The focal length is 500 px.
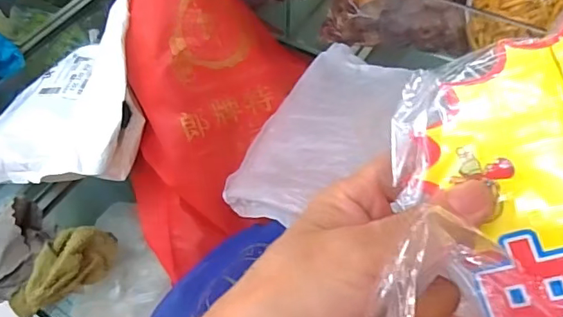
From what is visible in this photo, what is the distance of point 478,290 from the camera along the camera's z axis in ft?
0.716

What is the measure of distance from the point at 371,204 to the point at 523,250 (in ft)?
0.199

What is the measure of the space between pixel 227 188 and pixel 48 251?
0.240 metres

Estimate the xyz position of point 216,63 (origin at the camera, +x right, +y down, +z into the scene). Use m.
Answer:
(-0.058, -0.085, 0.449)

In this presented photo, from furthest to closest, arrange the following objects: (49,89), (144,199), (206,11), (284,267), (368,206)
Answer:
(49,89) → (144,199) → (206,11) → (368,206) → (284,267)

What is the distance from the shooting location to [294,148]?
1.367ft

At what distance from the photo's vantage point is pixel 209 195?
0.486 meters

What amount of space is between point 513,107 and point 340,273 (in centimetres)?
9.9

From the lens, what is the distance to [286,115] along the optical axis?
44.5 cm

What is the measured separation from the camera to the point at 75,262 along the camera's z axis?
0.540 metres

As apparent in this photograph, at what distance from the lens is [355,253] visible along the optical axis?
19.1 centimetres

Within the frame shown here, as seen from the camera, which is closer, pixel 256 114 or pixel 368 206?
pixel 368 206

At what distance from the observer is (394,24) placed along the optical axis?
0.496 metres

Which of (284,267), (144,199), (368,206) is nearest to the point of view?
(284,267)

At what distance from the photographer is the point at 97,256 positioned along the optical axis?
0.569 meters

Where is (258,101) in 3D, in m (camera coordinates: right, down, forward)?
(-0.023, -0.053, 0.477)

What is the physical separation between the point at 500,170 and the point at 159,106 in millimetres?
315

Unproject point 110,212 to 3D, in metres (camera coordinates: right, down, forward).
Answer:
(-0.258, 0.081, 0.735)

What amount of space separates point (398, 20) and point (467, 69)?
0.293 metres

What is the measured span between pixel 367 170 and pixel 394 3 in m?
0.305

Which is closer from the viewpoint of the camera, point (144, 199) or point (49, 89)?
point (144, 199)

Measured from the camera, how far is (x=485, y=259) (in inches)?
8.54

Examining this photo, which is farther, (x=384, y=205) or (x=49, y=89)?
(x=49, y=89)
